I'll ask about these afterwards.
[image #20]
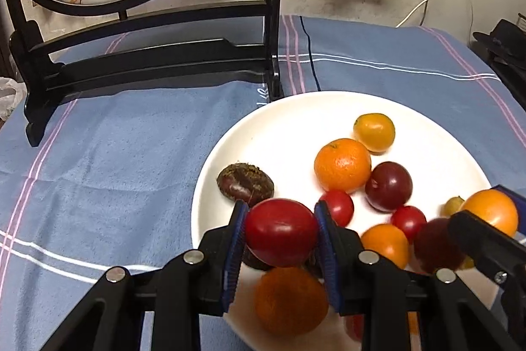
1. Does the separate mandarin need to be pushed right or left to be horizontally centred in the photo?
Left.
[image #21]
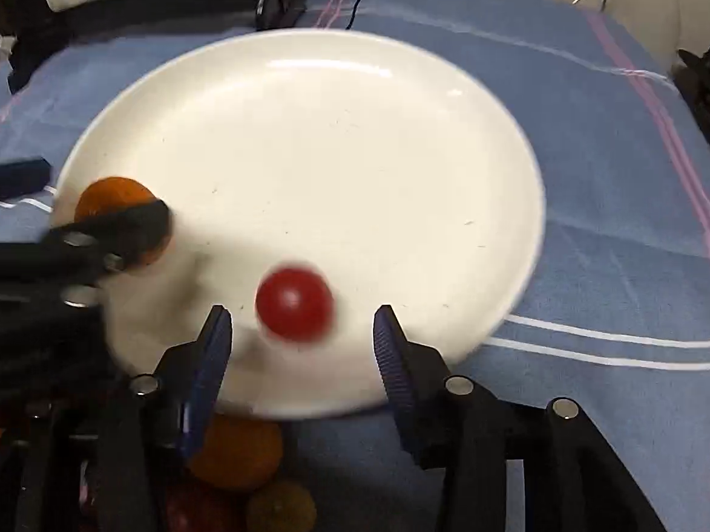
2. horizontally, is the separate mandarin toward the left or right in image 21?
Left.
